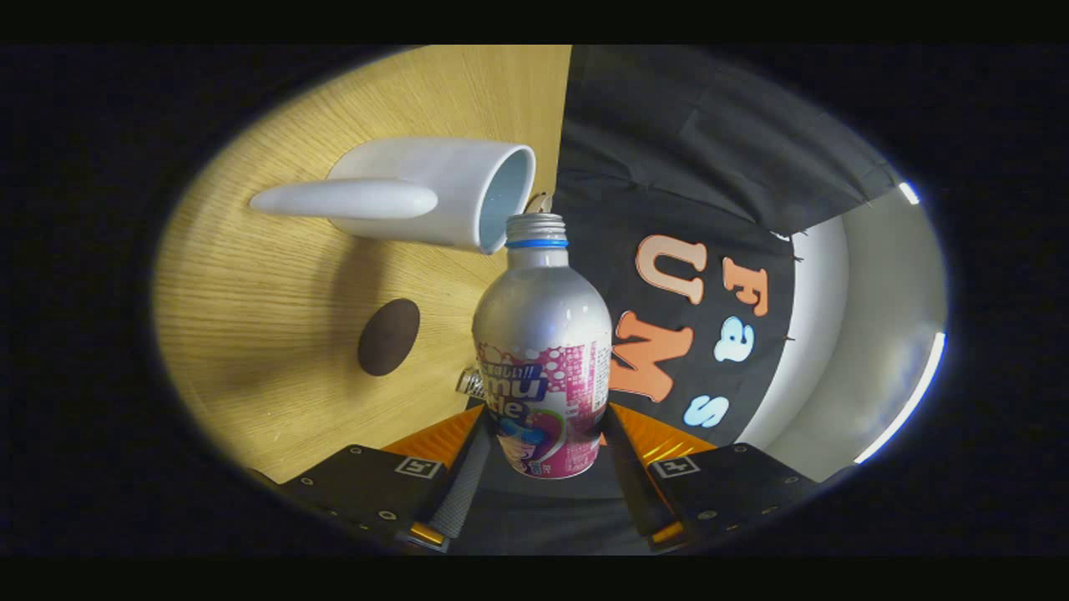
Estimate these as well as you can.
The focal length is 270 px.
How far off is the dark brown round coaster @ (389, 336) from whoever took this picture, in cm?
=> 27.2 cm.
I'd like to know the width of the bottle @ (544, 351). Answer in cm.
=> 5.9 cm.
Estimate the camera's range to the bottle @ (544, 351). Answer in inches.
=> 4.1 in.
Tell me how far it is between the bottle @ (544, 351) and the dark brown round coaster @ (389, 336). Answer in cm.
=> 24.0 cm.
